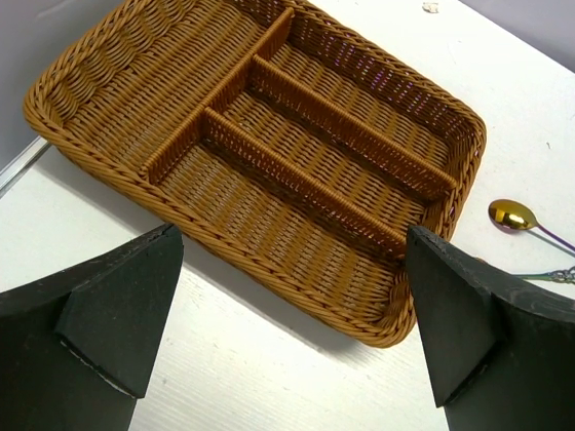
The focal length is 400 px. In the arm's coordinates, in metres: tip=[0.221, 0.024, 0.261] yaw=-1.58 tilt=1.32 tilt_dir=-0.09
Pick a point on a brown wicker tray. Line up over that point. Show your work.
Brown wicker tray: pixel (219, 102)
Spot straight below the gripper: (223, 314)
Offset right in the picture ~ -0.025 m
Offset up in the picture ~ 0.202 m
Picture right, in the arm's axes = (cos(yaw), sin(yaw)) = (cos(-1.58), sin(-1.58)) = (-0.009, -1.000)
Picture up, in the arm's axes = (-sin(yaw), cos(yaw)) = (1.000, -0.009)
Move = offset right * picture right + offset up * picture up = -0.025 * (-0.009, -1.000) + 0.202 * (1.000, -0.009) = (0.202, 0.023) m
New position = tip + move = (0.221, 0.024) + (0.202, 0.023) = (0.423, 0.047) m
Length of the move = sqrt(0.202**2 + 0.023**2) = 0.203 m
Already lined up (within 0.02 m)? 0.203 >= 0.02, so no
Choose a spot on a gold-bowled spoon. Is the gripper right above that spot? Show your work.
Gold-bowled spoon: pixel (509, 214)
Spot straight below the gripper: (223, 314)
Offset right in the picture ~ 0.329 m
Offset up in the picture ~ 0.123 m
Picture right, in the arm's axes = (cos(yaw), sin(yaw)) = (cos(-1.58), sin(-1.58)) = (-0.009, -1.000)
Picture up, in the arm's axes = (-sin(yaw), cos(yaw)) = (1.000, -0.009)
Move = offset right * picture right + offset up * picture up = 0.329 * (-0.009, -1.000) + 0.123 * (1.000, -0.009) = (0.120, -0.330) m
New position = tip + move = (0.221, 0.024) + (0.120, -0.330) = (0.341, -0.306) m
Length of the move = sqrt(0.120**2 + (-0.330)**2) = 0.351 m
Lined up (within 0.02 m)? 0.351 >= 0.02, so no
